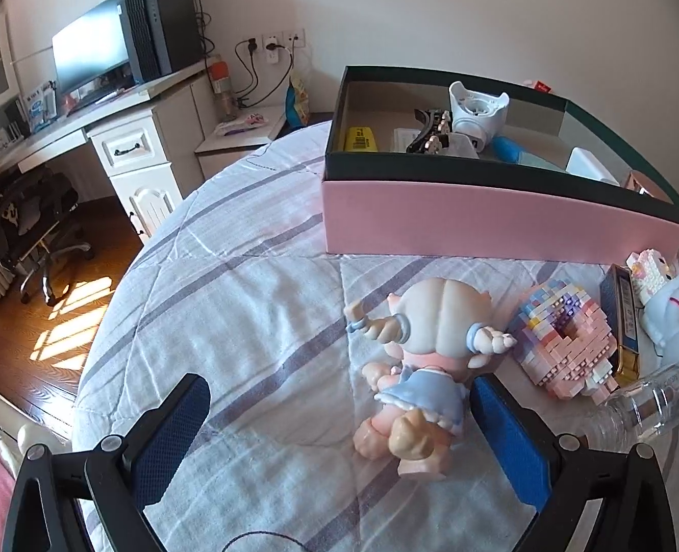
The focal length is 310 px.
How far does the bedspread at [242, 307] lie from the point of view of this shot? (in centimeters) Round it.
The bedspread at [242, 307] sits about 14 centimeters away.
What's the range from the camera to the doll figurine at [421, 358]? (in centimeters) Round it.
The depth is 10 centimeters.
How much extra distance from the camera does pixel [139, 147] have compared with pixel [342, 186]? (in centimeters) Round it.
63 centimeters, approximately.
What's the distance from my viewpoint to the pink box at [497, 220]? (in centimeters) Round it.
Roughly 14 centimeters from the viewpoint.
